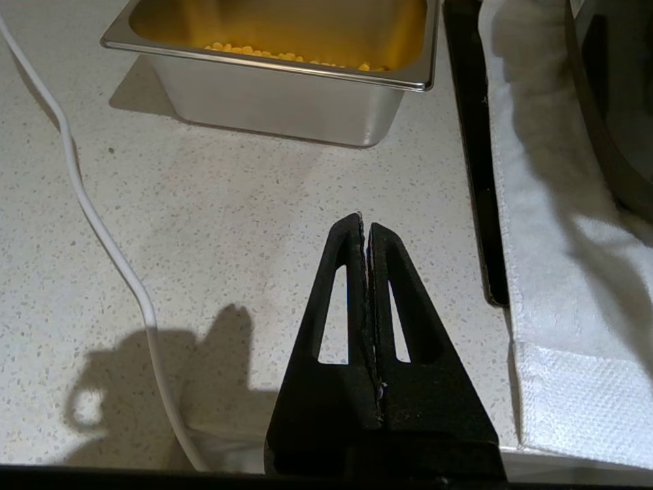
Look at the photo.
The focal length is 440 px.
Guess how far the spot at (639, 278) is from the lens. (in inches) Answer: 13.5 in.
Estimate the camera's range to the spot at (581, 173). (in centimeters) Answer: 39.9 cm.
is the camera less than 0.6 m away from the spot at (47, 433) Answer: Yes.
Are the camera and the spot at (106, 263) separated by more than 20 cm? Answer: Yes.
